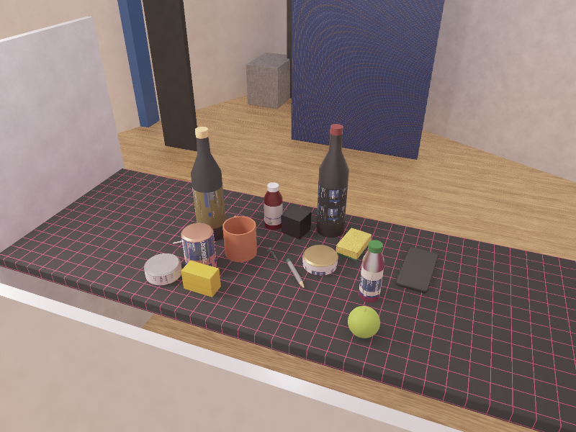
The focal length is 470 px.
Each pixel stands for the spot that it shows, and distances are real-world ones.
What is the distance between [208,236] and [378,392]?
0.949 metres

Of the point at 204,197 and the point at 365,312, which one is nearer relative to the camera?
the point at 365,312

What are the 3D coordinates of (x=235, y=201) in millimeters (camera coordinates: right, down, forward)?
(-159, -44, 1412)

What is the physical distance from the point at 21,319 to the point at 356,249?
0.734m

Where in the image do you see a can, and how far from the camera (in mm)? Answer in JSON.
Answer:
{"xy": [163, 269], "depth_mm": 1094}

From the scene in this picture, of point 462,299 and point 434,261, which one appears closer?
point 462,299

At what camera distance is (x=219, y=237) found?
4.084ft

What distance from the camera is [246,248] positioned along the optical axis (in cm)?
115.4

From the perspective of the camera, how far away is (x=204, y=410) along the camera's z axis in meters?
0.655

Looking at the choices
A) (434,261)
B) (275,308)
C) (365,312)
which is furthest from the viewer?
(434,261)

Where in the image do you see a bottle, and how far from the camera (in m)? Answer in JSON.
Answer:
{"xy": [371, 272], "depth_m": 1.007}

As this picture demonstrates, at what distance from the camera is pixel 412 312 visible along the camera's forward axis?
102.8 centimetres

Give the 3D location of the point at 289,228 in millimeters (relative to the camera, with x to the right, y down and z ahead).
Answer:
(5, 33, 1252)

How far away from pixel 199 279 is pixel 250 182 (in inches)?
73.59

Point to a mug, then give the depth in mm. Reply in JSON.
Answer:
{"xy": [240, 243], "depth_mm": 1139}

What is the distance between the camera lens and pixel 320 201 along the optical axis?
1.218 metres

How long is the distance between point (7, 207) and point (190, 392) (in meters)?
0.841

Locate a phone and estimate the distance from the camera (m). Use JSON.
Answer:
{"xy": [417, 270], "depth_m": 1.135}

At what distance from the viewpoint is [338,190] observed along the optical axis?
3.871 ft

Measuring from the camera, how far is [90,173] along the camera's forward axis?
4.753ft

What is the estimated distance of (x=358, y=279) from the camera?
111.8cm
